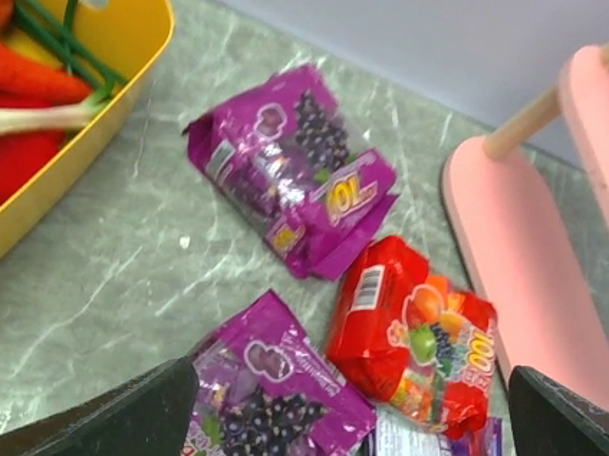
If a marble started at the red candy bag located at (412, 340) and rolled straight toward the left edge of the photo, would it cross the photo's centre line?
Answer: Yes
Does moving the red candy bag located at (412, 340) to the image centre require increasing its x-coordinate?
Answer: No
